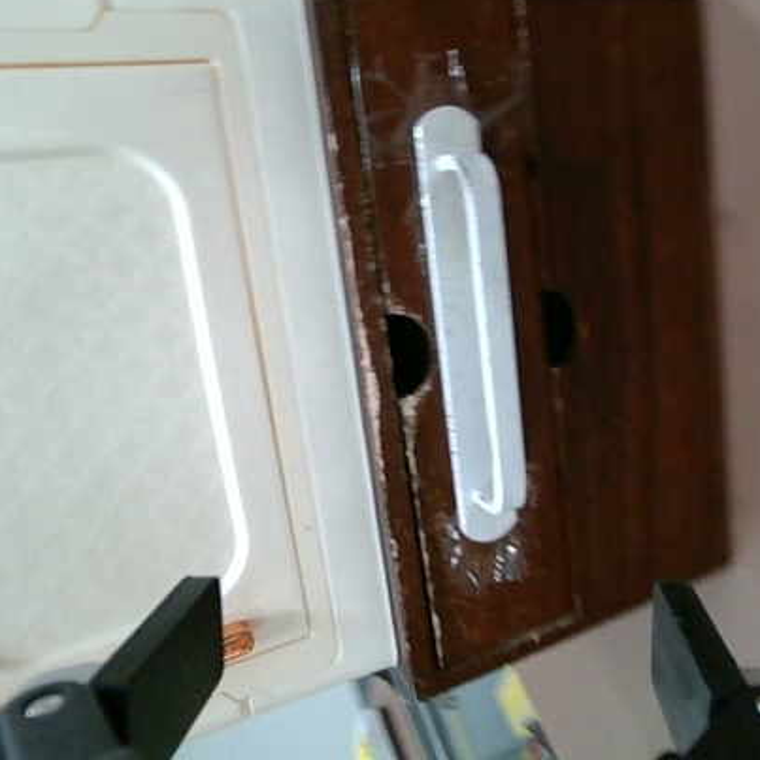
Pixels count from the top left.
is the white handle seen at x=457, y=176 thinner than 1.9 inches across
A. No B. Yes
B
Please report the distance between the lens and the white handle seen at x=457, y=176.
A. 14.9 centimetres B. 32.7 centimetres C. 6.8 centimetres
B
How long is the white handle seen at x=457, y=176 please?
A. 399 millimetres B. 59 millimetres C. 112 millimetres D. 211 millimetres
D
